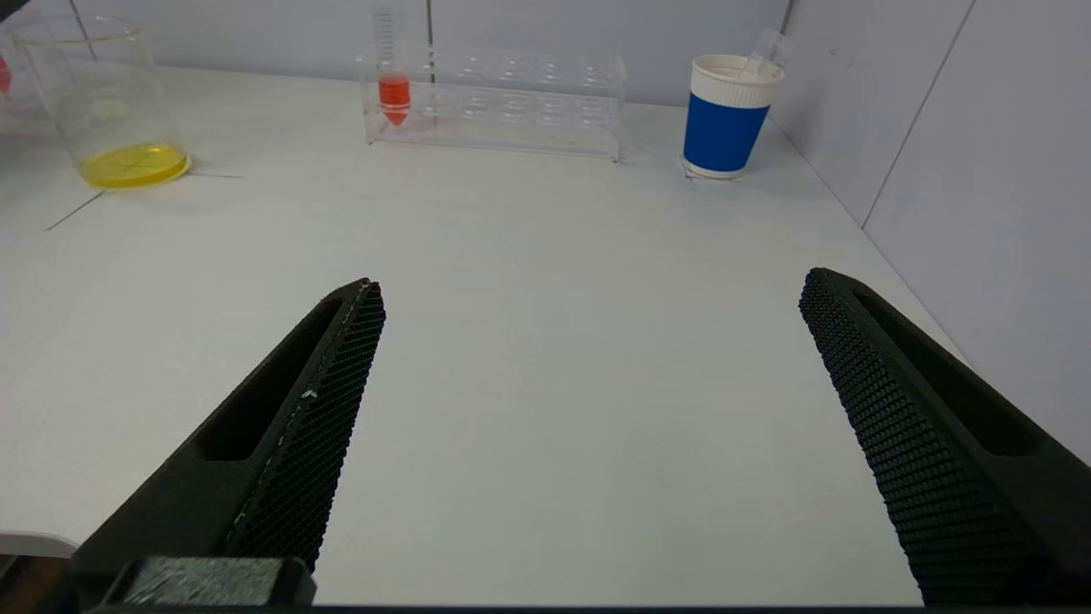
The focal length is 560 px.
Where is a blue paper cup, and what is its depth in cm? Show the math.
Pixel: (729, 99)
Opposite edges: (726, 178), (739, 56)
Size in the image = √((739 − 726)² + (178 − 56)²) = 123 px
Real size ≈ 11.0 cm
Distance from the camera = focal length × real size / size in the image = 560 × 11.0 / 123 = 50.1 cm
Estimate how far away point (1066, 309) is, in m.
0.274
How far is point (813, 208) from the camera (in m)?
0.476
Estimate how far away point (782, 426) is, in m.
0.281
